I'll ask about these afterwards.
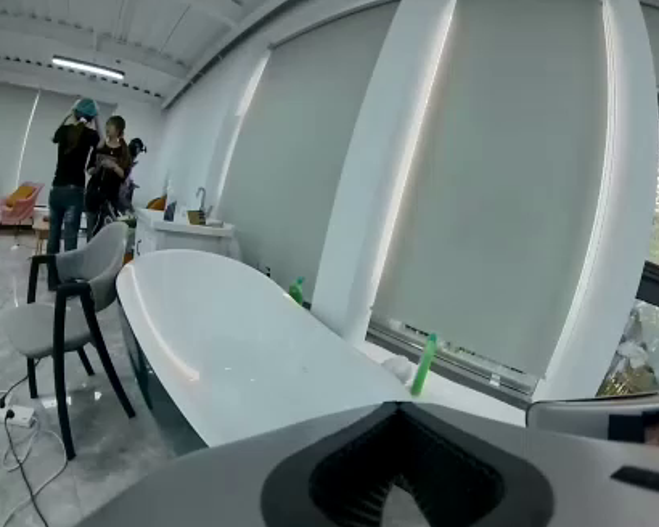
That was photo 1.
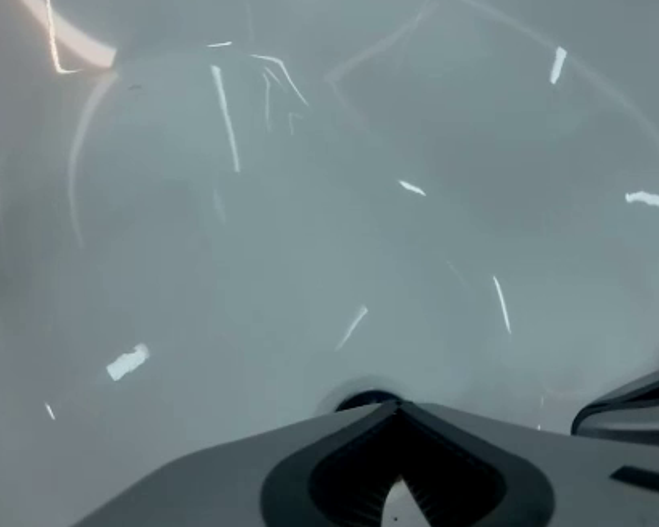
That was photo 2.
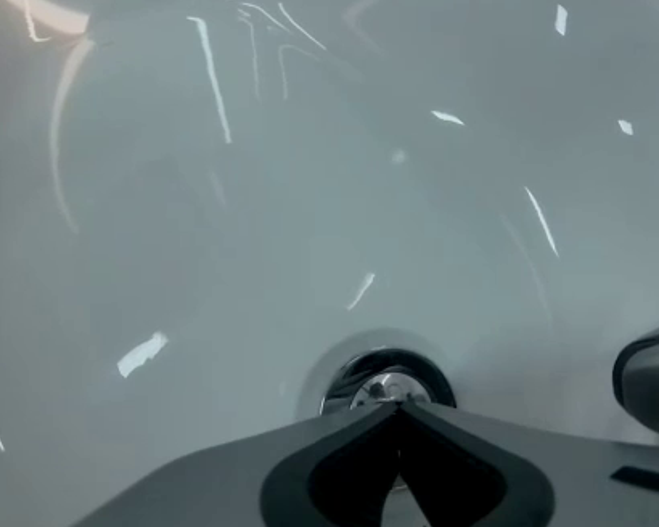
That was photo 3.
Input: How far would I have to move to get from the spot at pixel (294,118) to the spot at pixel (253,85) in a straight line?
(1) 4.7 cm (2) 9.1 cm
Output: (1)
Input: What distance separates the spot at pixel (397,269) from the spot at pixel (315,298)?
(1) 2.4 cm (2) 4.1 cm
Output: (2)
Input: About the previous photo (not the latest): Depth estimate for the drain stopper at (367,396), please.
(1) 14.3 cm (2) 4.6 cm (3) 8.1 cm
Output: (1)
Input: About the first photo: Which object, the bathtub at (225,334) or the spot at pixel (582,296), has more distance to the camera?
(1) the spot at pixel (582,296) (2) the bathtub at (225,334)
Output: (2)
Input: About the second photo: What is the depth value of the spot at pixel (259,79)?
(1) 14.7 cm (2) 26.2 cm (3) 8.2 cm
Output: (2)
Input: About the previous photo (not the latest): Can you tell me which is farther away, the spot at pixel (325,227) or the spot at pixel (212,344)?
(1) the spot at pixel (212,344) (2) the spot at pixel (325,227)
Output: (2)
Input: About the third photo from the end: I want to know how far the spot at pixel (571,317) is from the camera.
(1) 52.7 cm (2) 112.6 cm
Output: (1)
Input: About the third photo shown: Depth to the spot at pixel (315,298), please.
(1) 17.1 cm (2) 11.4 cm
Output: (2)
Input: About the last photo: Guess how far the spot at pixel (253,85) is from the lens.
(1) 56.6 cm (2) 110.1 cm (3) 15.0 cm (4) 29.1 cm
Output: (3)
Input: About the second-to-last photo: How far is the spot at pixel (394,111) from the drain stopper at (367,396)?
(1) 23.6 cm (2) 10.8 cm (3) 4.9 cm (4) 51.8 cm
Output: (1)
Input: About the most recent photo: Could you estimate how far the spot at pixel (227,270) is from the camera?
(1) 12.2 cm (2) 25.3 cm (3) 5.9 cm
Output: (1)
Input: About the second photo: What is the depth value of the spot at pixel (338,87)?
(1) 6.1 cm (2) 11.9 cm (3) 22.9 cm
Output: (3)
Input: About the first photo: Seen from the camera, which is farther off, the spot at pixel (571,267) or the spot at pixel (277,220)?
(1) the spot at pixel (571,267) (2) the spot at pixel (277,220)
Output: (2)
